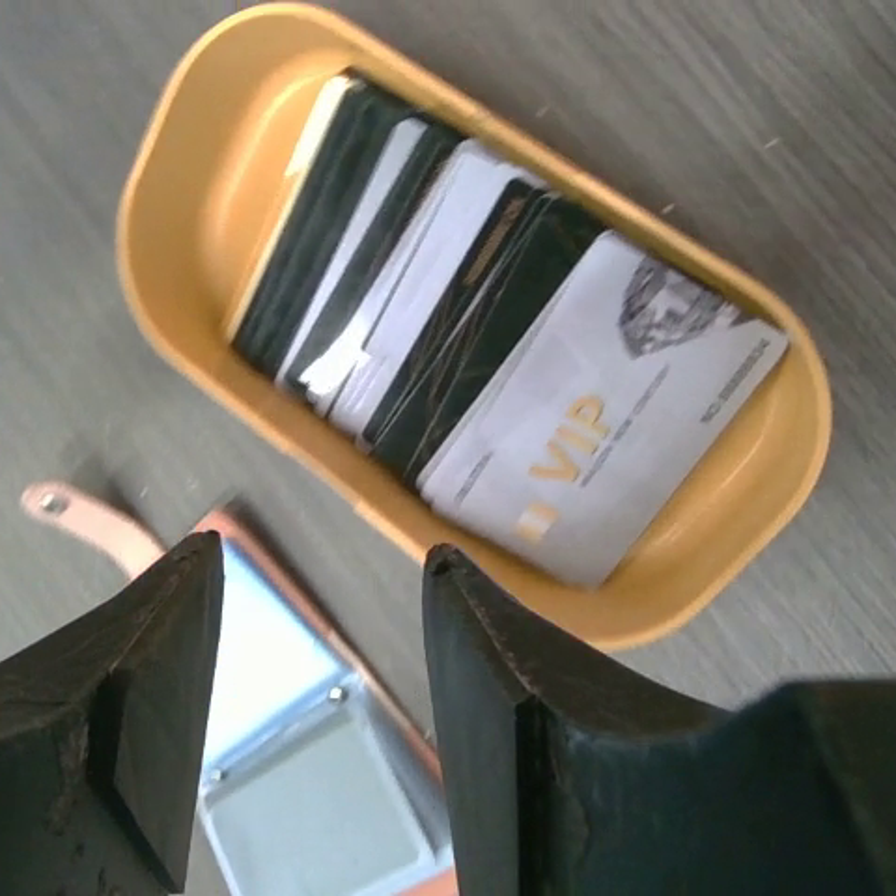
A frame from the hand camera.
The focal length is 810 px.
Looking at the oval wooden tray at pixel (198, 204), how wide is it (millimetres)? No need to be exact. Format: JSON
=> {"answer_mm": 101}
How long is the oval wooden tray at pixel (198, 204) from one end to the other (millimetres)? No need to be exact. Format: JSON
=> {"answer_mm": 190}
